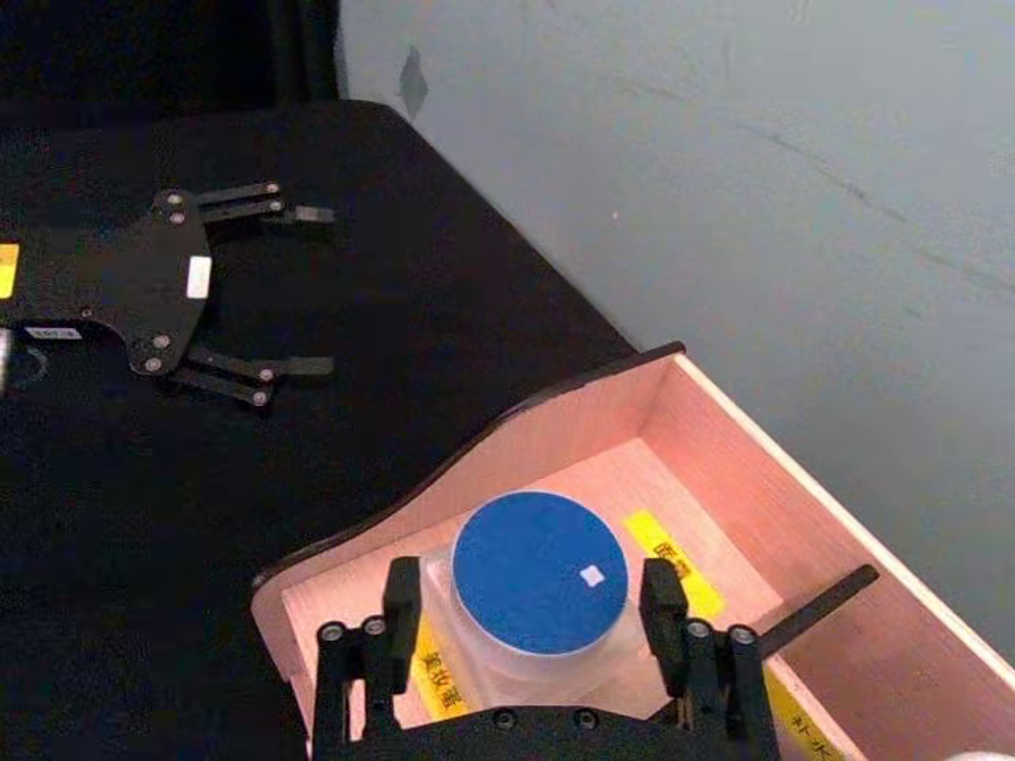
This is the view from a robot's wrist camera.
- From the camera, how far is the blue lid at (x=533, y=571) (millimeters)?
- 181 millimeters
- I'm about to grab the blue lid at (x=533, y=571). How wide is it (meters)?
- 0.051 meters
